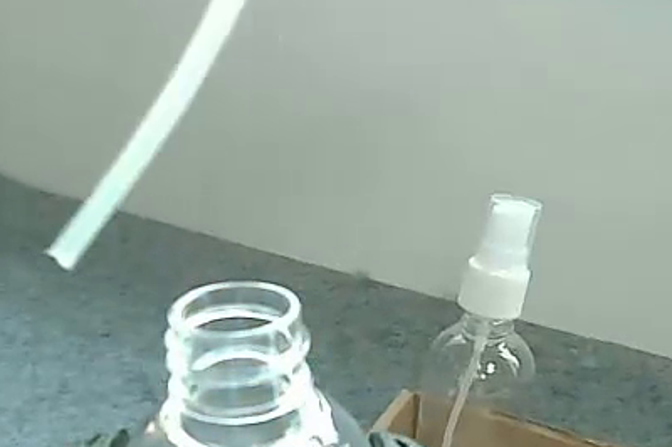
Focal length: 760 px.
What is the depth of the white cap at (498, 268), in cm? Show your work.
True size ≈ 4.3 cm
Endpoints: (486, 316), (516, 197)
Size in the image = √((516 - 486)² + (316 - 197)²) = 123 px
Depth = focal length × true size / size in the image = 760 × 4.3 / 123 = 26.6 cm
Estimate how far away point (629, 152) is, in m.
0.415
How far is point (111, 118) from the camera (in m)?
0.615
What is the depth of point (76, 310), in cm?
49.9
